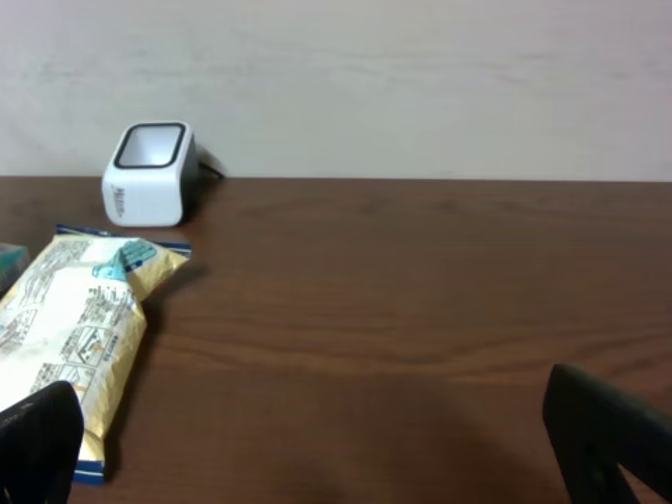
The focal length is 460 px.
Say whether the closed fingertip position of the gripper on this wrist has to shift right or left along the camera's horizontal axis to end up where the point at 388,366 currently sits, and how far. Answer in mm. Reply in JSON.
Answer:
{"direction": "right", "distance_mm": 44}

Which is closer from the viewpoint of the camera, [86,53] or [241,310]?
[241,310]

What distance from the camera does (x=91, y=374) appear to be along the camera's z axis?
0.27m

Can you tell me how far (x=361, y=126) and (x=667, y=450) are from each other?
0.54 metres

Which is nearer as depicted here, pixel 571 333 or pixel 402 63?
pixel 571 333

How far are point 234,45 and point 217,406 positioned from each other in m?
0.42

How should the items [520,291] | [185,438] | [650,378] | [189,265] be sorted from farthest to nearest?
[189,265] → [520,291] → [650,378] → [185,438]

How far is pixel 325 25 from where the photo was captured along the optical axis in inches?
20.13

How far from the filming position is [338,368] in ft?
1.05

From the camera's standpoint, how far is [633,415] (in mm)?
74

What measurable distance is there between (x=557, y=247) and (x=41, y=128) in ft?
2.14

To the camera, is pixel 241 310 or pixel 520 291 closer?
pixel 241 310

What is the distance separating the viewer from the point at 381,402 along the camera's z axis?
299 mm

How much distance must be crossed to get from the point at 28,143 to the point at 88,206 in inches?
6.53

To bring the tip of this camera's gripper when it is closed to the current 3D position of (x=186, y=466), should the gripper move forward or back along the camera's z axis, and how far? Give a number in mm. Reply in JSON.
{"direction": "forward", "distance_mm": 161}

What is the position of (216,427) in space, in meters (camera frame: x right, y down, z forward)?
(-0.075, 0.110, 0.279)

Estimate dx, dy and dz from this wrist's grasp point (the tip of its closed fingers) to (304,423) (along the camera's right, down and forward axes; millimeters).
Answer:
(-13, 73, 189)

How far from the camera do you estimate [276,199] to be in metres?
0.56

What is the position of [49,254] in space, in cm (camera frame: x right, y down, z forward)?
(-23.5, 0.2, 35.5)

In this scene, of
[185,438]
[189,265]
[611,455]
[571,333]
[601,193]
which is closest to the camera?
[611,455]

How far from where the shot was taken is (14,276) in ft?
1.29

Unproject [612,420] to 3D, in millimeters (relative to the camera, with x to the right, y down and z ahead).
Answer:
(44, 27, 75)

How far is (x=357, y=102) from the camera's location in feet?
1.82

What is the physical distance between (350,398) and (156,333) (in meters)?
0.16

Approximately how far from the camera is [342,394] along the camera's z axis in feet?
0.99

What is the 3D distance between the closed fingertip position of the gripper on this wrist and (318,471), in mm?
185

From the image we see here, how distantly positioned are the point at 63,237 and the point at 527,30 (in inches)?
20.44
